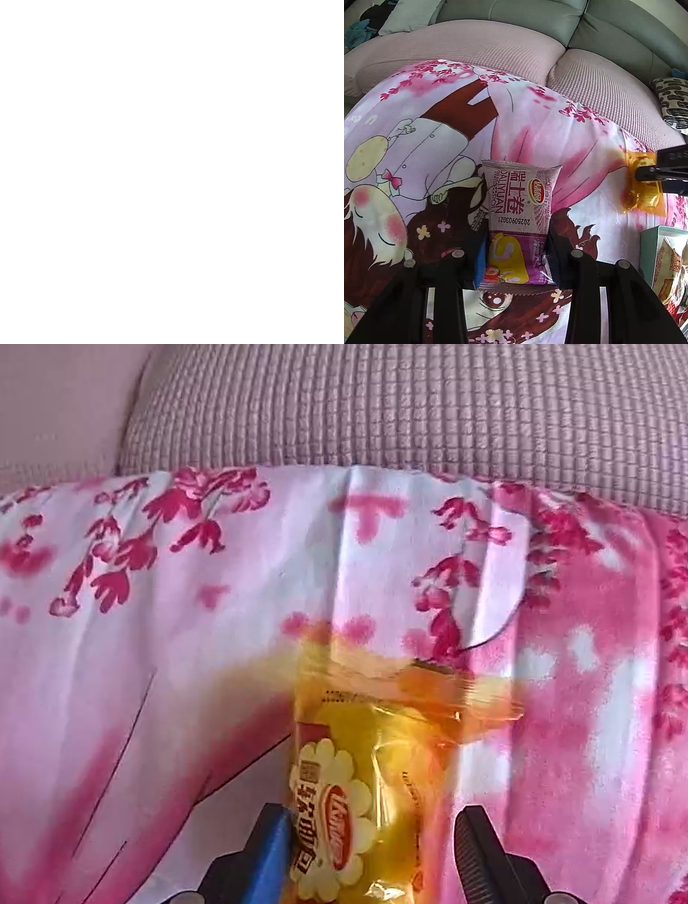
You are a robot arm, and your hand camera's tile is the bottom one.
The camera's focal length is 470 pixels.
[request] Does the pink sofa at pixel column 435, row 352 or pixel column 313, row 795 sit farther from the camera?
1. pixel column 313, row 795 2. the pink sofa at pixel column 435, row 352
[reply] 2.
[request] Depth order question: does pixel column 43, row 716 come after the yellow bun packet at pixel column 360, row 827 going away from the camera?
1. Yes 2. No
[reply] 1.
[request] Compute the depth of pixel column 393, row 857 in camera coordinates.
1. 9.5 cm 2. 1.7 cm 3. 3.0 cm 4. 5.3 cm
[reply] 1.
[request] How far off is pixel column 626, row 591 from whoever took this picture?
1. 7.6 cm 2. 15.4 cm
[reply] 2.
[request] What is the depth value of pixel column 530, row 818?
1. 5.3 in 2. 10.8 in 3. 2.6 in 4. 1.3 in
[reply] 1.
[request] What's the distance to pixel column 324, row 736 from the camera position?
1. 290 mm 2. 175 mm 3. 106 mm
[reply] 3.
